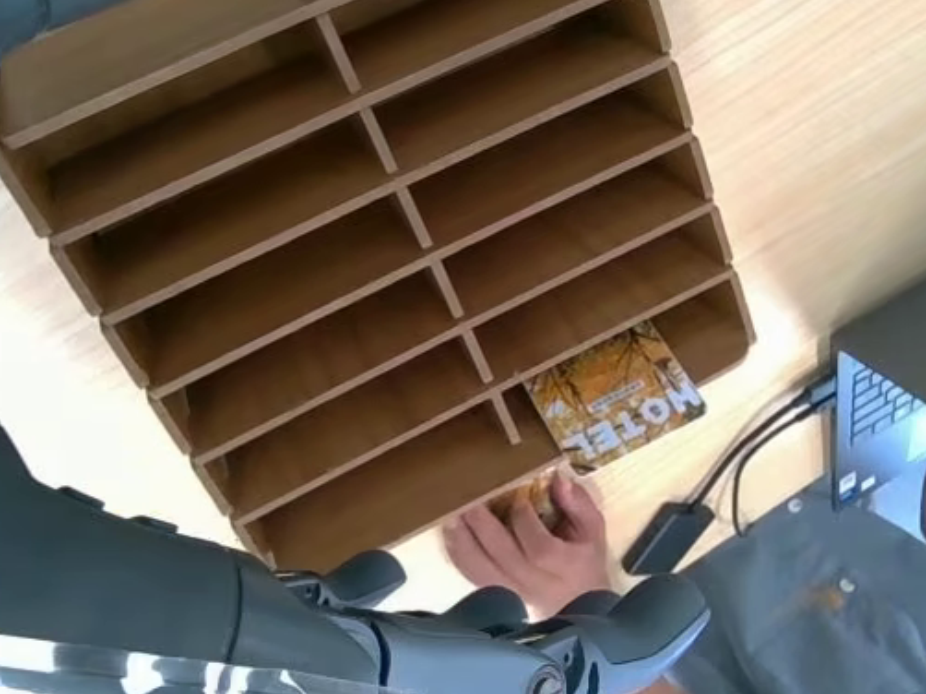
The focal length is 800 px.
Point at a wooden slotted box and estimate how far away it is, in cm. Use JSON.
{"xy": [262, 207], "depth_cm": 26.2}
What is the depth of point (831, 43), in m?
0.404
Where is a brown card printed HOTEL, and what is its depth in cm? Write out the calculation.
Pixel: (613, 399)
Endpoints: (549, 431), (681, 365)
Span in pixels = √((681 - 549)² + (431 - 365)²) = 148 px
Actual span ≈ 5.6 cm
Depth = focal length × actual span / span in pixels = 800 × 5.6 / 148 = 30.3 cm
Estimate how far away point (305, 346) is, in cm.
28.4
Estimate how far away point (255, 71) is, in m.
0.269
